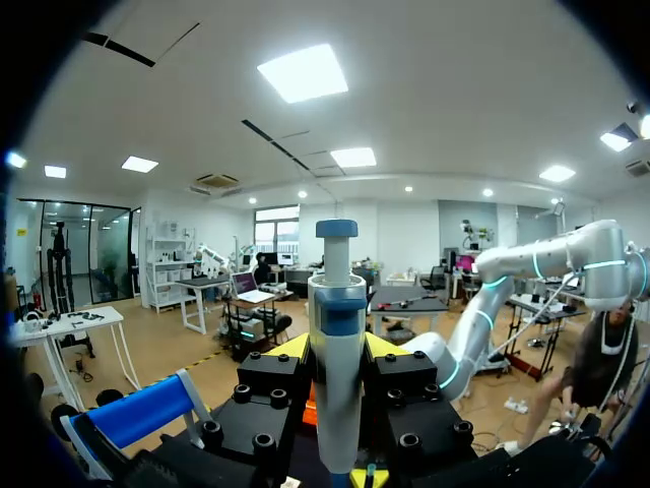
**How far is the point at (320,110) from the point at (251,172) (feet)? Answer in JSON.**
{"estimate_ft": 6.9}

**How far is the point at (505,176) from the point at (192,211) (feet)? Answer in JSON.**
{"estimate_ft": 22.1}

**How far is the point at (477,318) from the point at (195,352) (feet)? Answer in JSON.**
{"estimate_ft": 9.2}

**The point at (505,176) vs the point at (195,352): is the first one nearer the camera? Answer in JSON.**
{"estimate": false}

